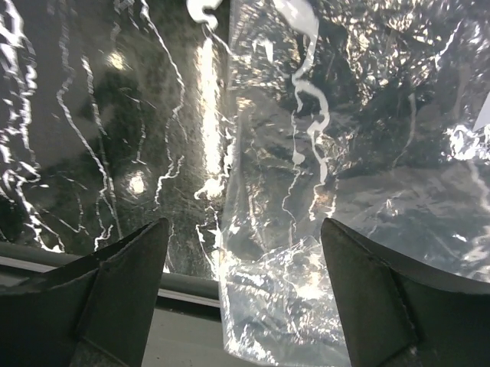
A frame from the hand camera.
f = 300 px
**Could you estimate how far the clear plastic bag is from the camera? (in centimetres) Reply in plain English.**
Relative to the camera, the clear plastic bag sits at a depth of 14.9 centimeters.

